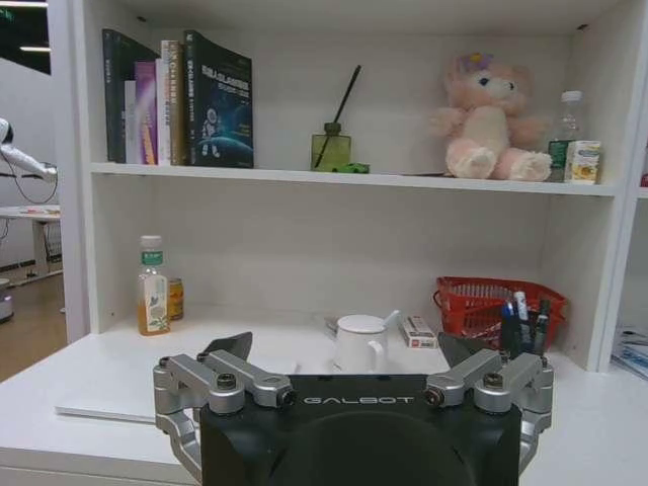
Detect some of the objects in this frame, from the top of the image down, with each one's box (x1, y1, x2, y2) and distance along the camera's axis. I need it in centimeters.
- book: [102, 29, 158, 163]; 78.6 cm
- book: [184, 30, 253, 168]; 82.6 cm
- book: [168, 40, 186, 165]; 75.2 cm
- book: [156, 40, 171, 166]; 74.9 cm
- pink teddy bear: [432, 55, 551, 181]; 79.5 cm
- book: [135, 61, 157, 165]; 79.4 cm
- green reed diffuser: [311, 65, 369, 173]; 90.7 cm
- book: [125, 81, 141, 164]; 81.7 cm
- clear water bottle: [548, 91, 583, 182]; 76.4 cm
- green toy car: [331, 163, 370, 174]; 80.3 cm
- red plastic basket: [433, 276, 567, 348]; 80.0 cm
- orange can: [168, 277, 184, 321]; 88.6 cm
- black marker pen: [513, 291, 533, 352]; 74.0 cm
- black marker pen: [534, 300, 551, 356]; 70.5 cm
- black marker pen: [500, 302, 515, 354]; 69.8 cm
- white mug: [334, 315, 388, 374]; 63.6 cm

